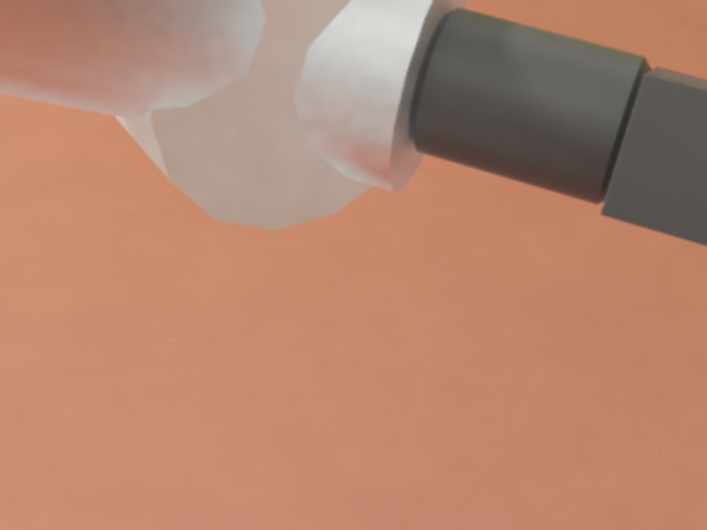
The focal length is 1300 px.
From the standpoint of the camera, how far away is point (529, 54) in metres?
0.39

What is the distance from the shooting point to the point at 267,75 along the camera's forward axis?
384 mm

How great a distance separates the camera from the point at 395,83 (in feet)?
1.25

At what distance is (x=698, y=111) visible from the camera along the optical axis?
0.36 meters

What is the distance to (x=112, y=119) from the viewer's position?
1.06 meters
